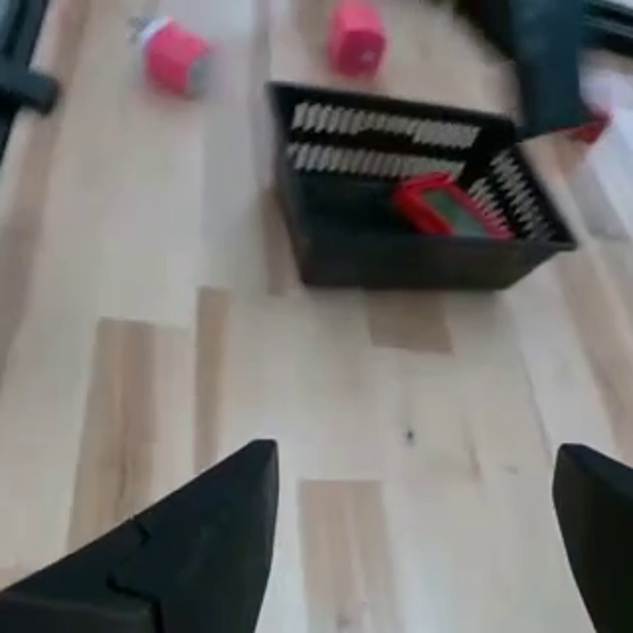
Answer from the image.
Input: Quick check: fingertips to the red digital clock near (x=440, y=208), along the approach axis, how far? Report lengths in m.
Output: 0.275 m
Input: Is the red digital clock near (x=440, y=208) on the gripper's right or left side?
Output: Right
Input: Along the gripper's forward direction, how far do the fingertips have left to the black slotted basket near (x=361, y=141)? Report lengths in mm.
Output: 300 mm
